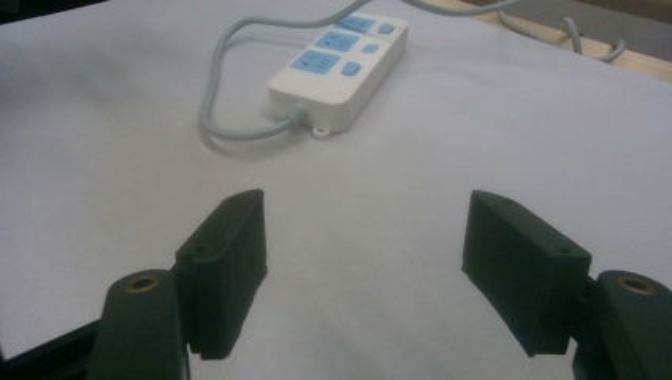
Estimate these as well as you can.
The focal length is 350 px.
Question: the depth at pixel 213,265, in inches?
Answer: 2.7 inches

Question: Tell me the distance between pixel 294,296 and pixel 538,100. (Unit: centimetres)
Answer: 27.1 centimetres

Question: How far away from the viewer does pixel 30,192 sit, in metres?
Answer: 0.238 metres

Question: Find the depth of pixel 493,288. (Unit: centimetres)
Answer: 8.6 centimetres

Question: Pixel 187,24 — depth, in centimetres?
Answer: 41.5 centimetres

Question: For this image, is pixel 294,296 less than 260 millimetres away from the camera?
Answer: yes

